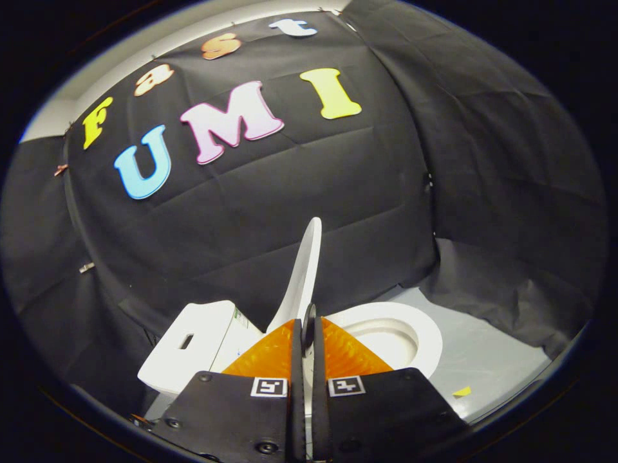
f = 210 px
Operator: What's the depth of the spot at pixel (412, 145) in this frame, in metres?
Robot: about 0.688 m
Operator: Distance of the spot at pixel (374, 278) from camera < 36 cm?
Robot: nope
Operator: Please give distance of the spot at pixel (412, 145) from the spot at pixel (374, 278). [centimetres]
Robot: about 65.7 cm
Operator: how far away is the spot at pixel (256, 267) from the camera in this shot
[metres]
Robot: about 0.784 m
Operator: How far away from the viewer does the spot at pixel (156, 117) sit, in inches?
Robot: about 23.2 in
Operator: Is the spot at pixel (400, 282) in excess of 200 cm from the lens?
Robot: nope
